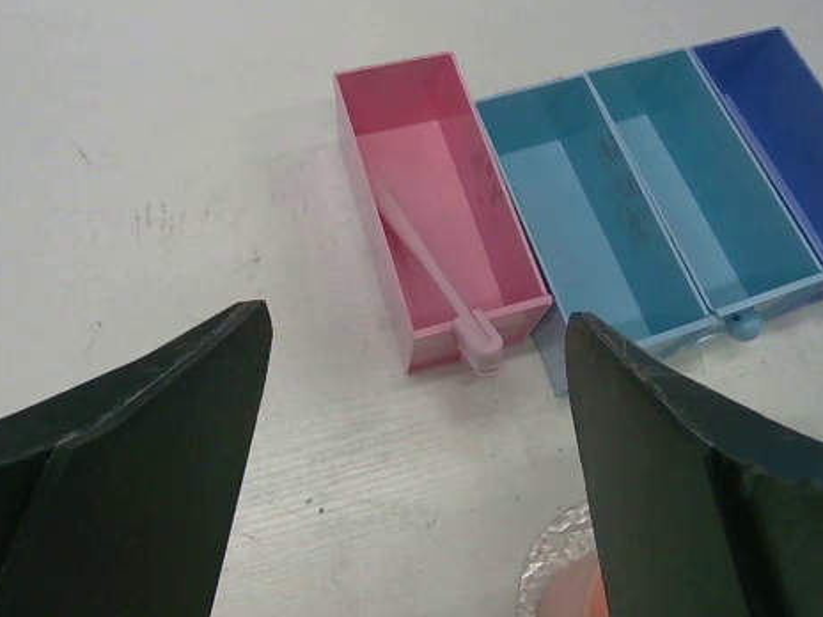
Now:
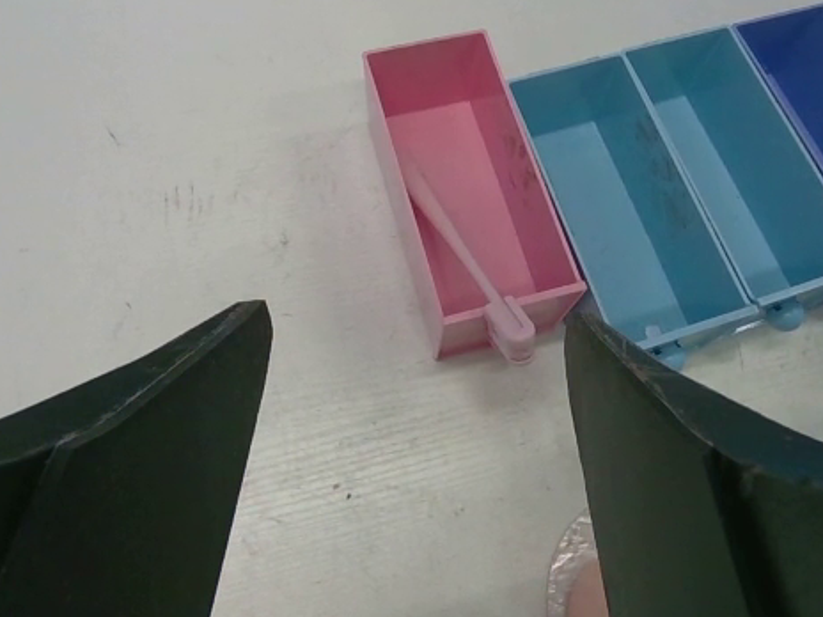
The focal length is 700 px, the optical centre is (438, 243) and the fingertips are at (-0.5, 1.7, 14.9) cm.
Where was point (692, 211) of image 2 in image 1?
[653, 226]
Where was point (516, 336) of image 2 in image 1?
[485, 348]
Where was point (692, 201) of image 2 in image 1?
[653, 216]
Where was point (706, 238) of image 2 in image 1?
[667, 251]
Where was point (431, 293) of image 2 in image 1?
[402, 308]
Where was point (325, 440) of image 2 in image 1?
[297, 455]
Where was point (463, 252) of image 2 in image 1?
[433, 268]
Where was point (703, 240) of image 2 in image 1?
[664, 253]
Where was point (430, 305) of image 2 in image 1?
[400, 320]
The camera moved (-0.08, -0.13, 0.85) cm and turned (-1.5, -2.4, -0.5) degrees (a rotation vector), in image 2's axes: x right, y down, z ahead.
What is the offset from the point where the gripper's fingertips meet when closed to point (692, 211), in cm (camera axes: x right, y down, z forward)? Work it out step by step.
Same point in image 1: (653, 226)
Lens distortion: small
With the camera's turn undone = (653, 226) rotated by (1.5, 2.4, 0.5) degrees = (686, 209)
Disparity in x = 686 - 692 = -6 px, too small to triangulate
Estimated depth ~ 37.3 cm
Right of the camera = (x - centre x) * depth / focal length = (692 - 438) * 37.3 / 700 = 13.5 cm
Down from the camera = (y - centre y) * depth / focal length = (211 - 243) * 37.3 / 700 = -1.7 cm
From the fingertips = (right, down, depth) - fingertips = (13.5, -1.7, 37.3) - (-0.5, 1.7, 14.9) = (14.0, -3.4, 22.4) cm
Would closing now pinch that exact spot? no
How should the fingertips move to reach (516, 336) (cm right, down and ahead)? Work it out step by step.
Same point in image 1: (485, 348)
Lens distortion: small
With the camera's turn undone = (485, 348) rotated by (1.5, 2.4, 0.5) degrees = (513, 330)
Disparity in y = 330 - 336 = -6 px, too small to triangulate
Estimated depth ~ 31.1 cm
Right of the camera = (x - centre x) * depth / focal length = (516 - 438) * 31.1 / 700 = 3.5 cm
Down from the camera = (y - centre y) * depth / focal length = (336 - 243) * 31.1 / 700 = 4.1 cm
From the fingertips = (right, down, depth) - fingertips = (3.5, 4.1, 31.1) - (-0.5, 1.7, 14.9) = (4.0, 2.4, 16.2) cm
Would closing now pinch that exact spot? no
